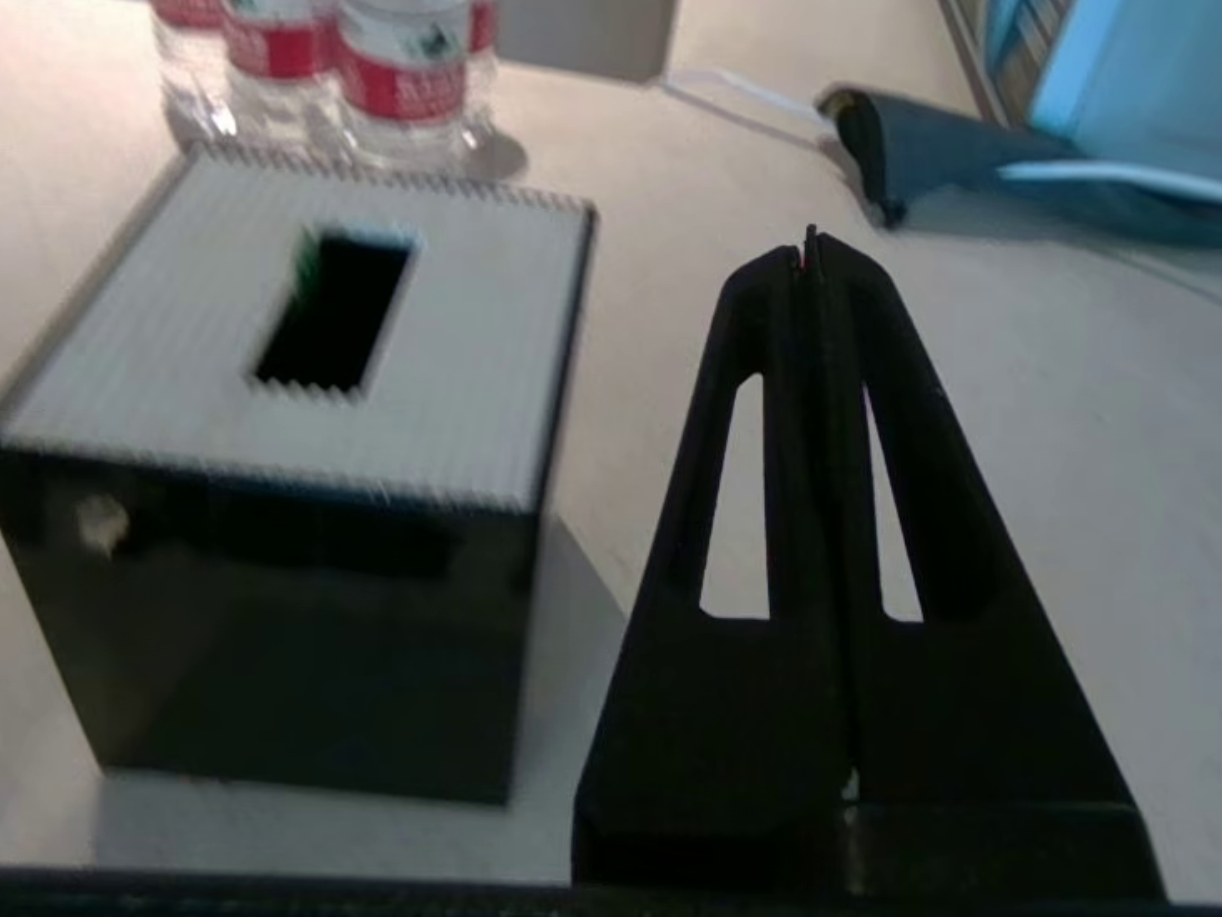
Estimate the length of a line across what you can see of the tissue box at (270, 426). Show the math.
Physical size ≈ 19.3 cm
Opposite edges: (223, 778), (306, 164)
Size in pixels = sqrt((306 - 223)^2 + (778 - 164)^2) = 620 px
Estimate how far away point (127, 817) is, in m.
0.328
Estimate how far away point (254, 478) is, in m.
0.252
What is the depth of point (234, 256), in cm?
30.8
